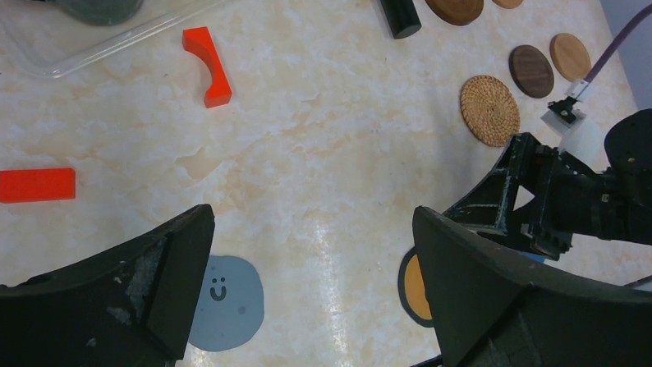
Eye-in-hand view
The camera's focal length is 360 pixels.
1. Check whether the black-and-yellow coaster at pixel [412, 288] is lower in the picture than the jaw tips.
Yes.
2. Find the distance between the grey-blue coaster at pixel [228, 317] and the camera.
0.325 m.
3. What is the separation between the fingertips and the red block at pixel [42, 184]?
0.261 m.
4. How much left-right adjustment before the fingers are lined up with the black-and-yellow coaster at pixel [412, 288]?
0.115 m right.
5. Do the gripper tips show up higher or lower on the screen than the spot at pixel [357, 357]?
Higher.
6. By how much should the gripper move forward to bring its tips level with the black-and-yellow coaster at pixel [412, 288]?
0.074 m.
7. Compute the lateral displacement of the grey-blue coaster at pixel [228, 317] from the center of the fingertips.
0.075 m left.
